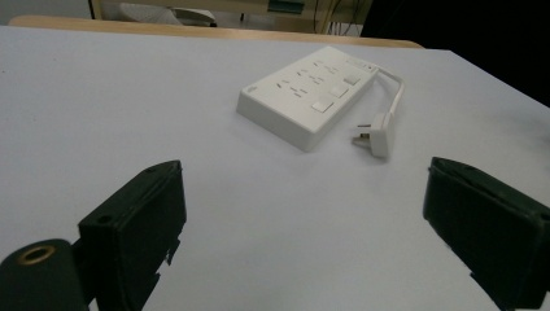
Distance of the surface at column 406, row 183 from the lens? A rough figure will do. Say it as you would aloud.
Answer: twenty-six centimetres
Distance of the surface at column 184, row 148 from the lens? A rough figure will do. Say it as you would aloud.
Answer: twenty-four centimetres
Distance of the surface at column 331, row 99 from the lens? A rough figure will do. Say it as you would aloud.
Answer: thirty centimetres
